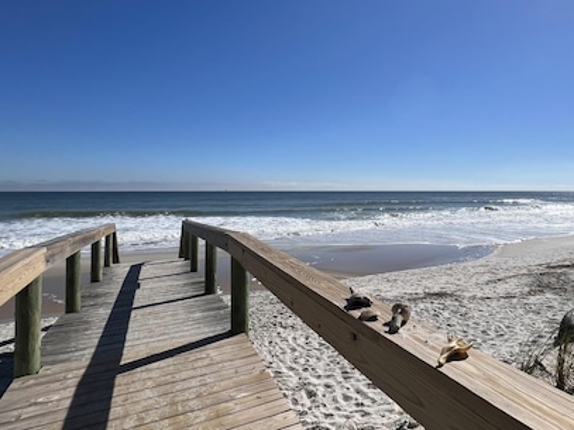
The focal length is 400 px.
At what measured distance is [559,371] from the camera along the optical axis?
8.77 ft

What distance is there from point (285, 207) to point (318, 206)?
340cm

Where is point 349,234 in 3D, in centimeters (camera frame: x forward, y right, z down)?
(1769, 281, 86)

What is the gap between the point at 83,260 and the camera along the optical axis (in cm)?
1174

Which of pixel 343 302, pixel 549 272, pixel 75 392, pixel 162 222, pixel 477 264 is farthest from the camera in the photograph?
pixel 162 222

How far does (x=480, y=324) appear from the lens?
545cm

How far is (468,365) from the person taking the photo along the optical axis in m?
0.99

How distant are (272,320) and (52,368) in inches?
122

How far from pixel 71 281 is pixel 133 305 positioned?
28.1 inches

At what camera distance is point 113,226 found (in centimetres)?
762

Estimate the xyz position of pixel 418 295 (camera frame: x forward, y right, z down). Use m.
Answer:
(7.19, 2.40, 1.45)

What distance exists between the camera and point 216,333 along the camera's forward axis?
398cm

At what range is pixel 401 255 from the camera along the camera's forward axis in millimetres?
12320

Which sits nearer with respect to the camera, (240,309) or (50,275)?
(240,309)

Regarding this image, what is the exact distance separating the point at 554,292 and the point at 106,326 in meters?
7.24

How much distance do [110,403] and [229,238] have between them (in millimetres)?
1554

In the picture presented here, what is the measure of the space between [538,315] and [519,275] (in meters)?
3.10

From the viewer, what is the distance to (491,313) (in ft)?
19.5

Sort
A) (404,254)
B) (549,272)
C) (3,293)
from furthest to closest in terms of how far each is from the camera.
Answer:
(404,254) → (549,272) → (3,293)

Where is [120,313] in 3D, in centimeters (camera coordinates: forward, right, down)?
(487, -179, 108)

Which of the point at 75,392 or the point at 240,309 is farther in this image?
the point at 240,309

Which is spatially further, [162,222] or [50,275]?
[162,222]

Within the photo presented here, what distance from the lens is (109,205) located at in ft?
149
